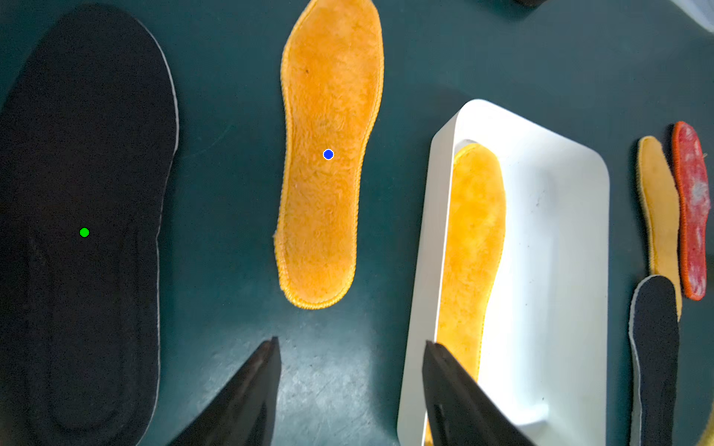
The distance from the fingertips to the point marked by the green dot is 158 mm.
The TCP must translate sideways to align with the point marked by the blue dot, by 19 mm to the left.
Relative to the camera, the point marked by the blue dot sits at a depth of 182 mm.
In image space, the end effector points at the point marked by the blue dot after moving up.
